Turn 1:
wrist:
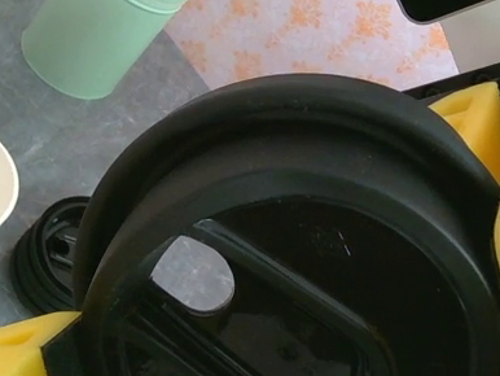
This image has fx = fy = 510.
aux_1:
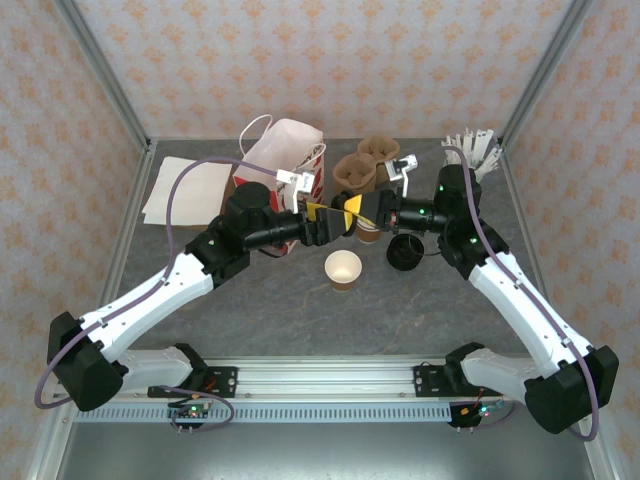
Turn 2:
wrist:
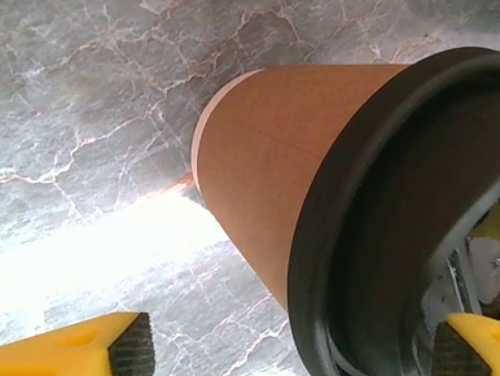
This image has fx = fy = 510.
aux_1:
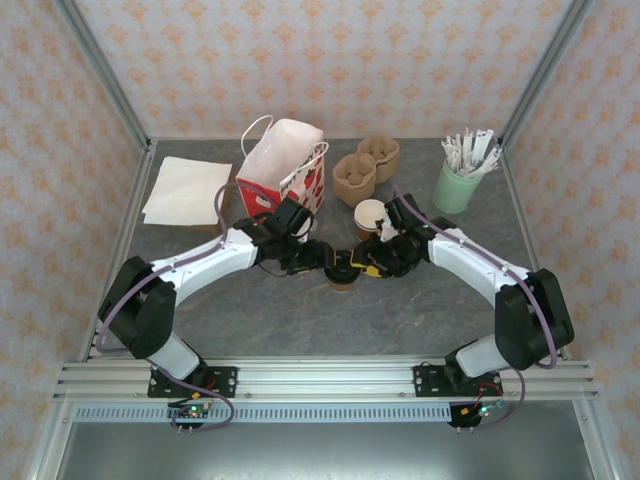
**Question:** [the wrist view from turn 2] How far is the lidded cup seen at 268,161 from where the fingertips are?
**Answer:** The fingertips are 4.2 centimeters from the lidded cup seen at 268,161.

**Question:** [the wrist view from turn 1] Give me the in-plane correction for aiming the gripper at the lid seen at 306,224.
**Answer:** Just 0.2 centimeters right and 2.7 centimeters up.

